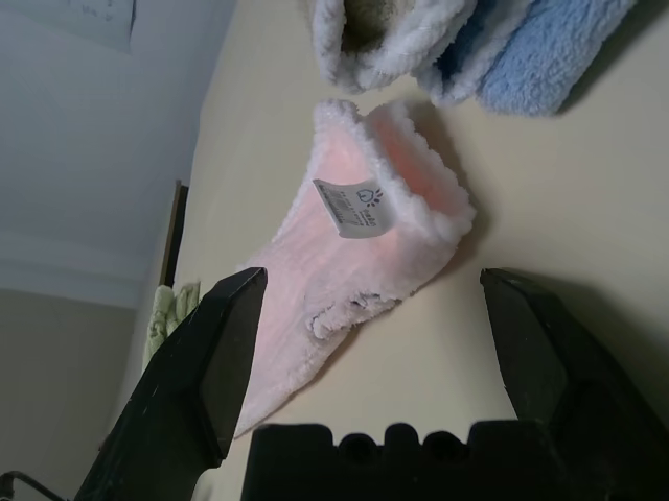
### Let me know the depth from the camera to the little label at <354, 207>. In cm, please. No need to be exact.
15

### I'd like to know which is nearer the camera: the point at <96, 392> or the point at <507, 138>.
point at <507, 138>

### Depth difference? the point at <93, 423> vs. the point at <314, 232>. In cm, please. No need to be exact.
168

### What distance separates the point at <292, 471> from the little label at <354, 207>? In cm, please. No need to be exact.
10

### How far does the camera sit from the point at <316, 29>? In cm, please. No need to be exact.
10

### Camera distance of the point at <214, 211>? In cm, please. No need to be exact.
68

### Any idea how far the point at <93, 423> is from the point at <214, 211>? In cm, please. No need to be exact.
178

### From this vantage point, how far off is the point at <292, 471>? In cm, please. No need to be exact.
6

